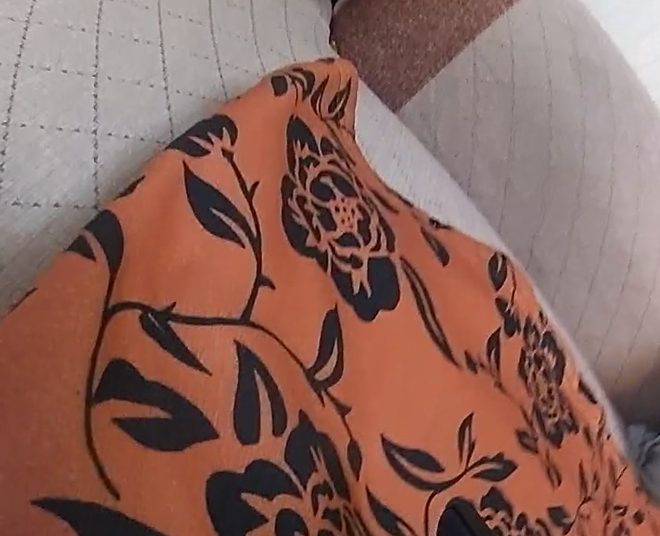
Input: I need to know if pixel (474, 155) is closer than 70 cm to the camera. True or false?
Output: true
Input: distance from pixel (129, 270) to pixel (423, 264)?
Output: 14.1 cm
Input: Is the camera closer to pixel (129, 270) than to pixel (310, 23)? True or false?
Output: true
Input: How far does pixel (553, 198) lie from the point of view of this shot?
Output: 42.0 cm
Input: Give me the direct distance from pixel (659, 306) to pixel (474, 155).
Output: 25.1 cm
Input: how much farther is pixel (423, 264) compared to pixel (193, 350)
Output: 11.0 cm
